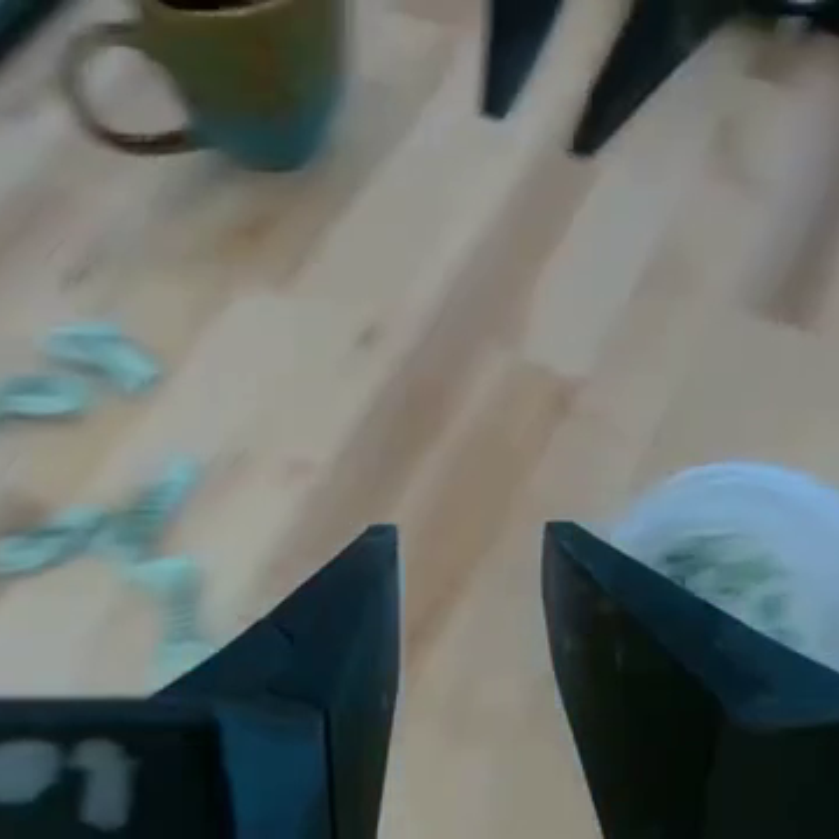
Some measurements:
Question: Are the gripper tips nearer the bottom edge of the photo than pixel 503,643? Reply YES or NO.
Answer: NO

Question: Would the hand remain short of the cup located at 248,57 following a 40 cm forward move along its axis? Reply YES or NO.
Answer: NO

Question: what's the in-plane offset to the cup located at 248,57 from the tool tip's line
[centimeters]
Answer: 8.3 cm to the left, then 9.6 cm up

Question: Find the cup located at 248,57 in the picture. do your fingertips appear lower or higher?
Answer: lower

